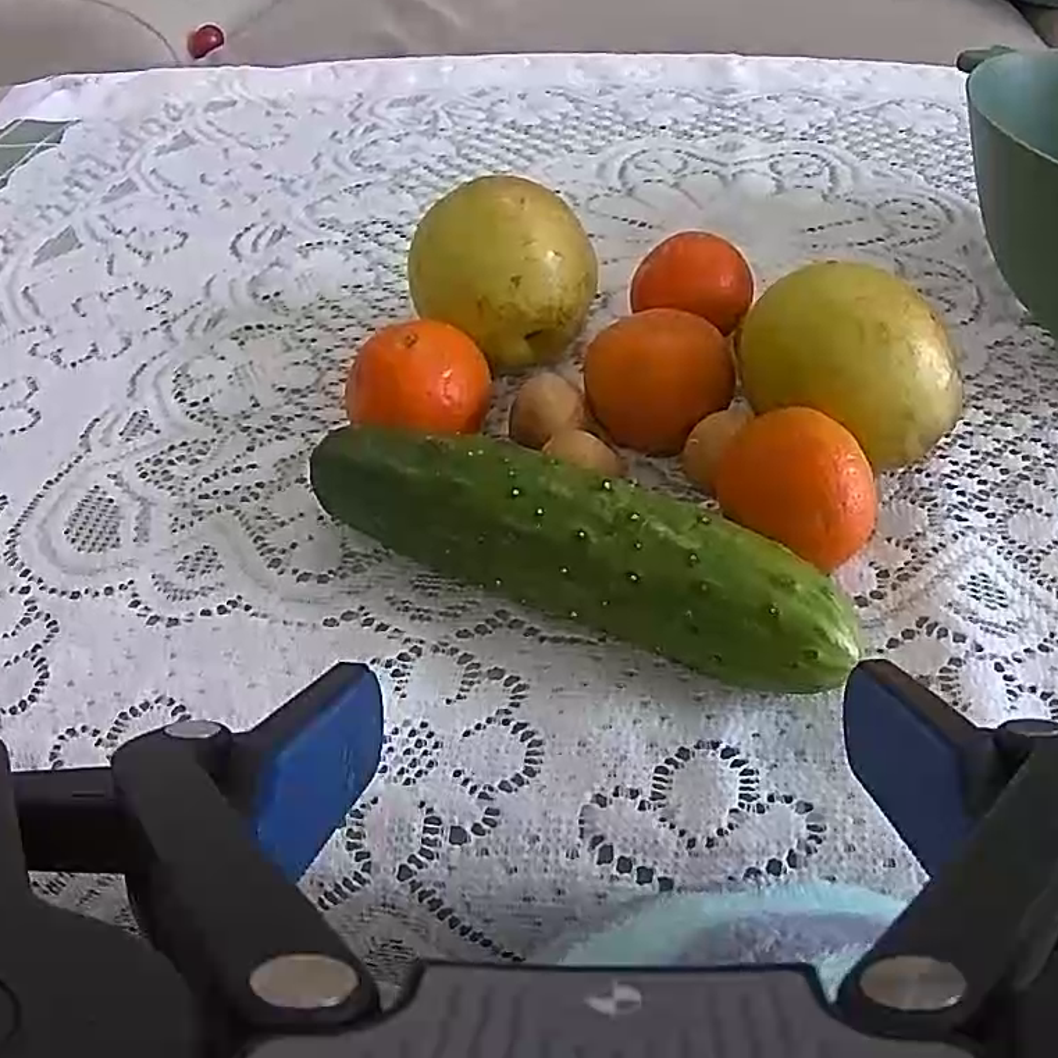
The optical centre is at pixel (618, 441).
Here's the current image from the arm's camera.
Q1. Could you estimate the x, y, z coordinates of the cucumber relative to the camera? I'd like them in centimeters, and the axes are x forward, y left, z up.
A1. [24.7, 0.0, -2.9]

